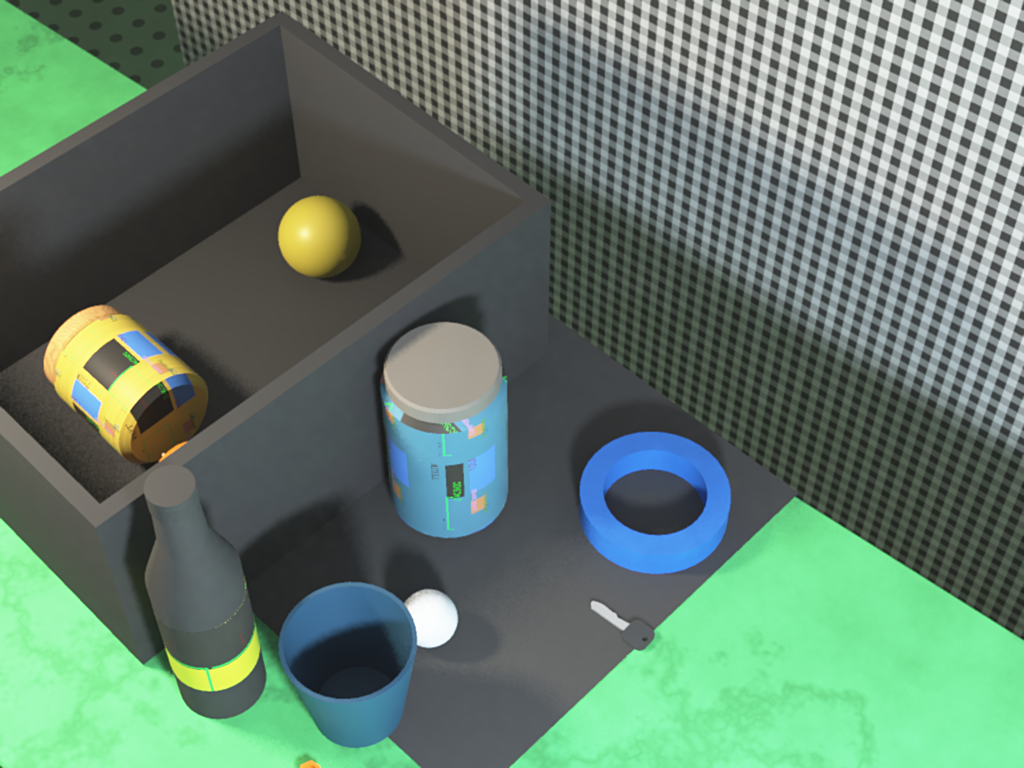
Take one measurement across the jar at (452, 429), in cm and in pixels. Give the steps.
Actual size: about 8.3 cm
Opposite edges: (385, 431), (506, 428)
Size in the image = sqrt((506 - 385)^2 + (431 - 428)^2) = 121 px
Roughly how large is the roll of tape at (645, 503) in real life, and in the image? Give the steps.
Actual size: about 10.9 cm
Opposite edges: (579, 503), (730, 503)
Size in the image = 730 - 579 = 151 px
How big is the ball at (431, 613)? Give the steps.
Actual size: about 3.8 cm
Opposite edges: (424, 590), (442, 643)
Size in the image = sqrt((442 - 424)^2 + (643 - 590)^2) = 56 px
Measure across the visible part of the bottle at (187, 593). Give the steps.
Actual size: about 5.8 cm
Opposite edges: (151, 603), (244, 580)
Size in the image = sqrt((244 - 151)^2 + (603 - 580)^2) = 96 px
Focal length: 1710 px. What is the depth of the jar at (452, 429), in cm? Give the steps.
Distance from the camera = focal length * actual size / size in the image = 1710 * 8.3 / 121 = 117.3 cm
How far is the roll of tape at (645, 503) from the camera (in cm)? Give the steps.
Distance from the camera = focal length * actual size / size in the image = 1710 * 10.9 / 151 = 123.4 cm
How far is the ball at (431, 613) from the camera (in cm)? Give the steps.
Distance from the camera = focal length * actual size / size in the image = 1710 * 3.8 / 56 = 116.0 cm
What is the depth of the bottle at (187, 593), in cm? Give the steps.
Distance from the camera = focal length * actual size / size in the image = 1710 * 5.8 / 96 = 103.3 cm
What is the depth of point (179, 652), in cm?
109.2
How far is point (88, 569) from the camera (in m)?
1.133
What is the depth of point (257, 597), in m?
1.215
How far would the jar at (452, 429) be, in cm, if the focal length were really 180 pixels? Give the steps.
Distance from the camera = focal length * actual size / size in the image = 180 * 8.3 / 121 = 12.3 cm
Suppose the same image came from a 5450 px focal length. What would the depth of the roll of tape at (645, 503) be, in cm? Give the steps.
Distance from the camera = focal length * actual size / size in the image = 5450 * 10.9 / 151 = 393.4 cm
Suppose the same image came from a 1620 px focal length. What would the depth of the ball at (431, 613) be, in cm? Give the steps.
Distance from the camera = focal length * actual size / size in the image = 1620 * 3.8 / 56 = 109.9 cm
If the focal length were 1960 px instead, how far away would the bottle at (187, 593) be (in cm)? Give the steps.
Distance from the camera = focal length * actual size / size in the image = 1960 * 5.8 / 96 = 118.4 cm
